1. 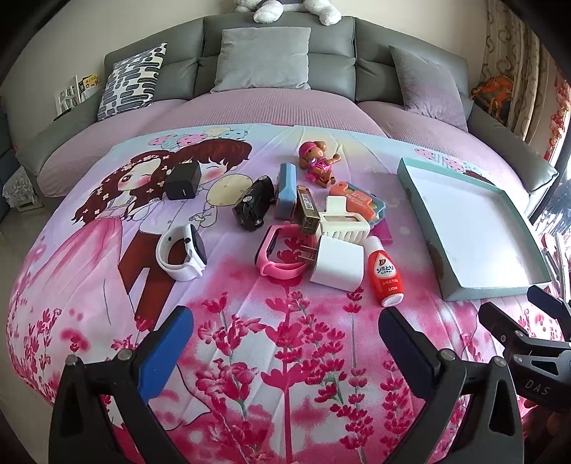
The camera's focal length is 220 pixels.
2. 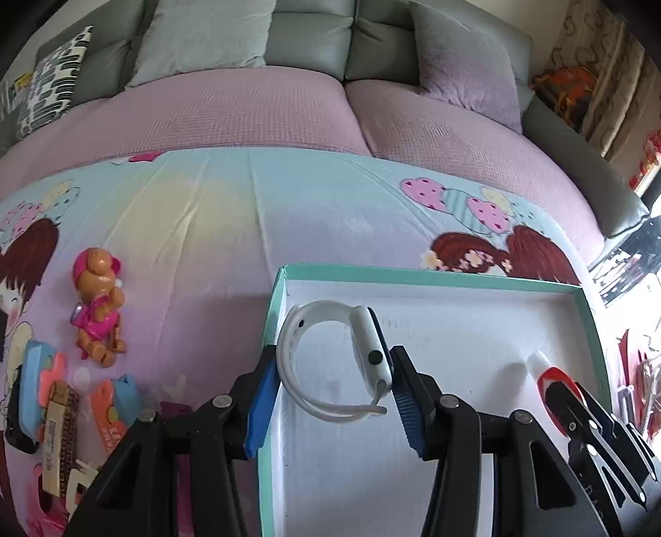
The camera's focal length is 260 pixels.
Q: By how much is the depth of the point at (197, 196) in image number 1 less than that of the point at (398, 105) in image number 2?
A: 198 mm.
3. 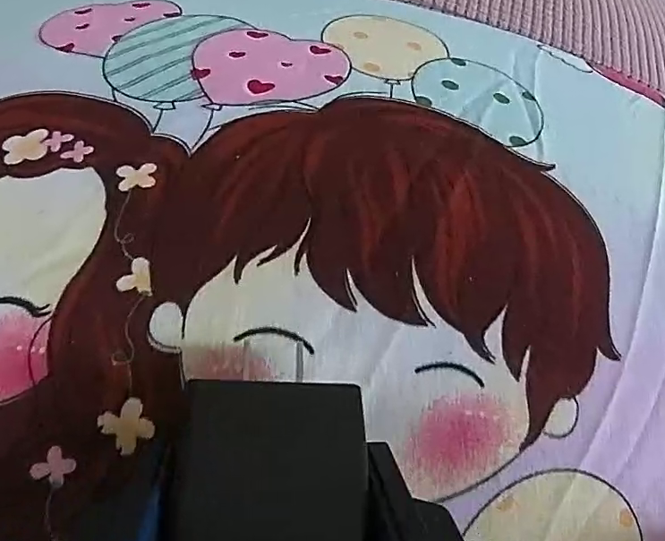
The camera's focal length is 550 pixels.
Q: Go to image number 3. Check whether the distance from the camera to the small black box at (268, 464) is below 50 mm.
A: No.
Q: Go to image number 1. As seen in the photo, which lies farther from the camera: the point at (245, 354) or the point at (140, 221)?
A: The point at (140, 221).
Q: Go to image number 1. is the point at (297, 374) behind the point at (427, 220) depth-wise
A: No.
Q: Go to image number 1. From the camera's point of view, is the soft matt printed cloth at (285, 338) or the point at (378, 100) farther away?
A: The point at (378, 100).
